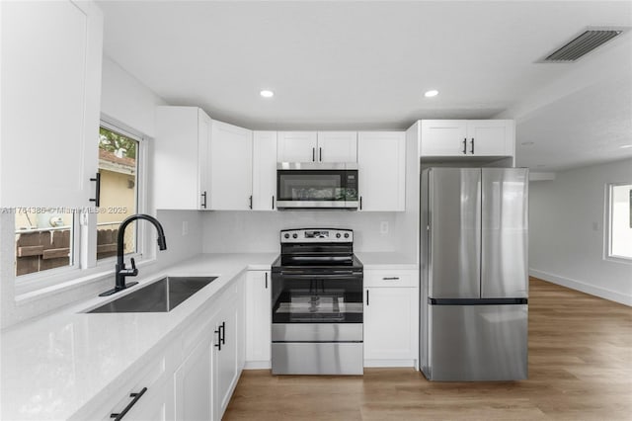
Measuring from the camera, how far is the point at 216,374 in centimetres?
172

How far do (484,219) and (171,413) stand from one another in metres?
2.34

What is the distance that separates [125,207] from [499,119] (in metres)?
3.37

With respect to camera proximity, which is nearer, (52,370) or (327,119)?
(52,370)

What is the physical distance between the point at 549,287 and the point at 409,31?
6.16 meters

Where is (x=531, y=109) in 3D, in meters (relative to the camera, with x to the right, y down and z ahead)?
(1.81, -0.85, 2.38)

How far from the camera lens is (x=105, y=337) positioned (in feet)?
3.47

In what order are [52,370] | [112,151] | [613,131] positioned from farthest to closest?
[613,131], [112,151], [52,370]

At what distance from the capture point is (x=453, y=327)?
7.45 ft

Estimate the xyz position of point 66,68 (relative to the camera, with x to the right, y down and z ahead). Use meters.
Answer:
(-0.91, -0.52, 1.03)

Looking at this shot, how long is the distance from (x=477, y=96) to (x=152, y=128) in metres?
2.65

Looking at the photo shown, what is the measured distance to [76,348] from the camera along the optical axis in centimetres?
98

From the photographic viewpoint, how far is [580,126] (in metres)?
2.90

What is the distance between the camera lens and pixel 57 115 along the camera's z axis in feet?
3.30

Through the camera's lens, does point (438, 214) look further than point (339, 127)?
No

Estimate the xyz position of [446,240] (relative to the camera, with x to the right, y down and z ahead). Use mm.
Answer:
(1044, 240, 2264)

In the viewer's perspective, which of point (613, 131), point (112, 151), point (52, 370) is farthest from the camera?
point (613, 131)

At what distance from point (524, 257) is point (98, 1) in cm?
312

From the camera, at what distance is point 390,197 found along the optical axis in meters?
2.83

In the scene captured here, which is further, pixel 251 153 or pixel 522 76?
pixel 251 153

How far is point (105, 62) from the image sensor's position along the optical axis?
173cm

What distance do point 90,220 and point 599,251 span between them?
7077 millimetres

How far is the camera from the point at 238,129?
108 inches
